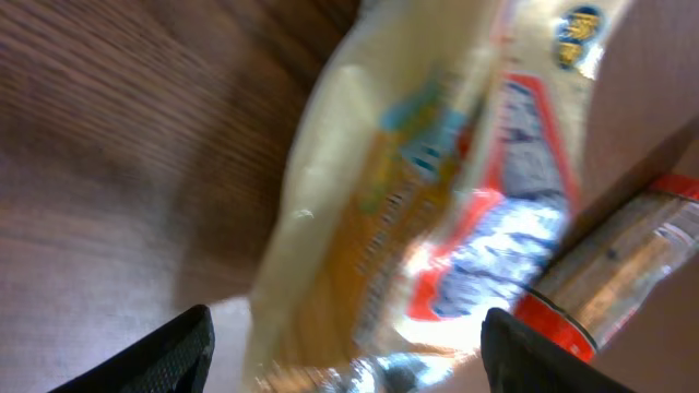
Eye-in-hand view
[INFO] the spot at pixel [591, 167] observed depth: 10.7 in
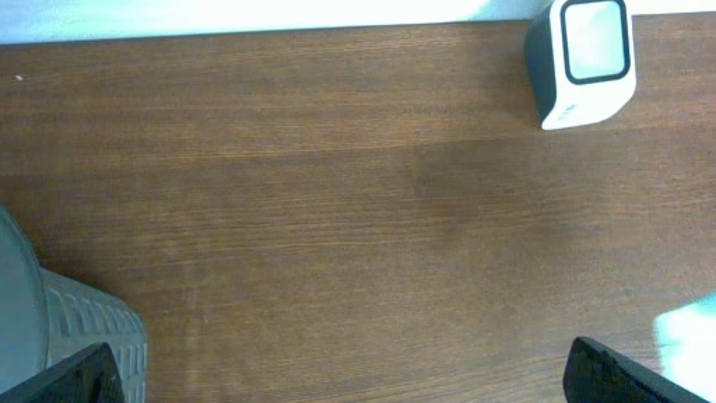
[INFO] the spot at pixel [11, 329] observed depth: 7.0 in
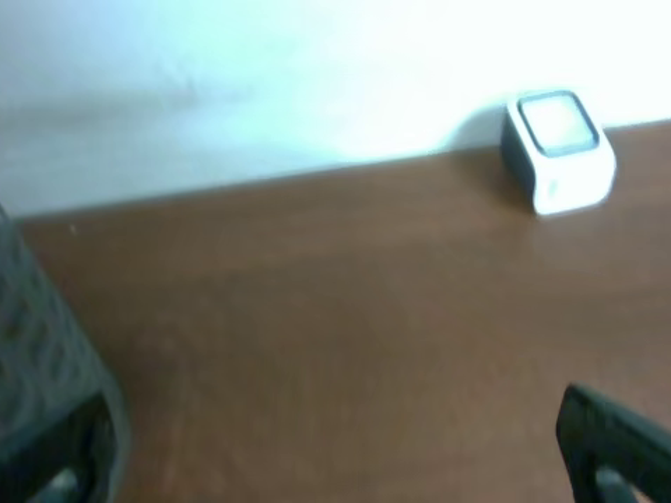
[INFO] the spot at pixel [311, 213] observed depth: 22.1 in
